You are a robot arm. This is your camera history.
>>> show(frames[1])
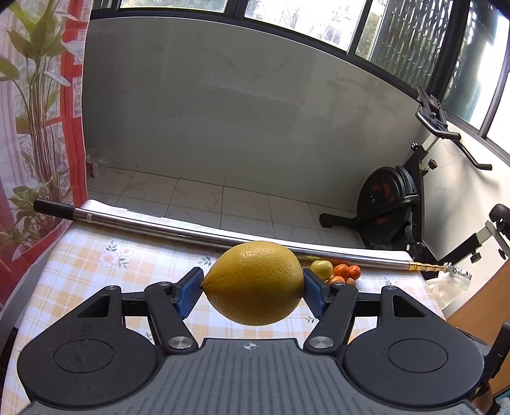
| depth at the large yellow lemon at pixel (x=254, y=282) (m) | 0.12 |
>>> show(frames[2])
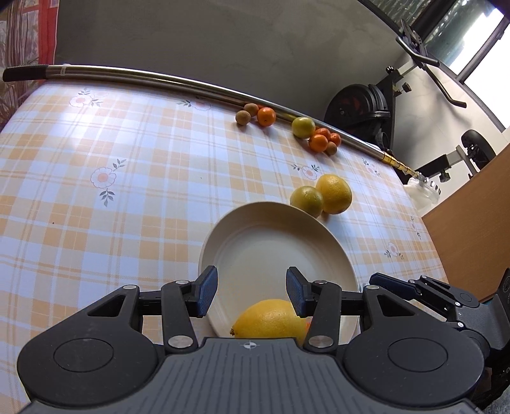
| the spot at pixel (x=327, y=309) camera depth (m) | 0.08 |
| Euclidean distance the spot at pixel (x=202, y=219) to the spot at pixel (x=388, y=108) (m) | 1.22 |
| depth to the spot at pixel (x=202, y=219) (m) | 0.26 |
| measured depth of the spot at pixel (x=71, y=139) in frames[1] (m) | 0.62 |
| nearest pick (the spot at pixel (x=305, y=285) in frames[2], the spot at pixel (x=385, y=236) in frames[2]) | spot at pixel (x=305, y=285) in frames[2] |
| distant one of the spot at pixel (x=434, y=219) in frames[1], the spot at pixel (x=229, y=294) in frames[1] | spot at pixel (x=434, y=219) in frames[1] |
